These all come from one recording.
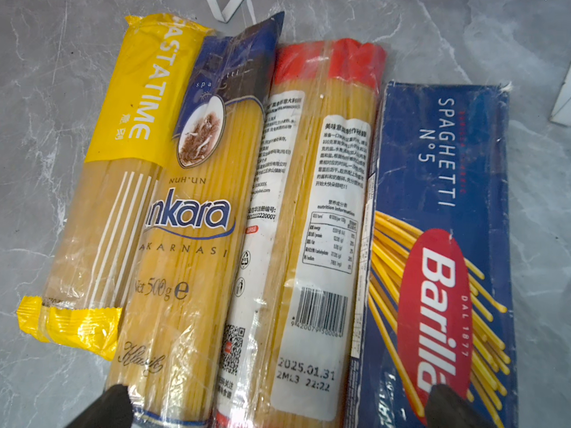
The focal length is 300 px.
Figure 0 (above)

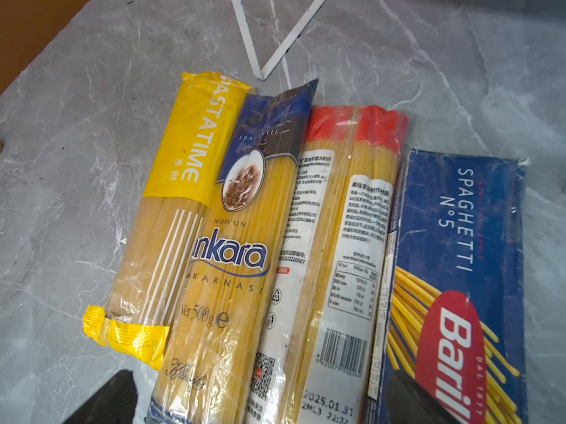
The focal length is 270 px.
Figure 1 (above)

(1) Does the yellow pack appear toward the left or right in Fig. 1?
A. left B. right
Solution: A. left
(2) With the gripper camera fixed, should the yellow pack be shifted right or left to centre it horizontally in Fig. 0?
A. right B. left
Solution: A. right
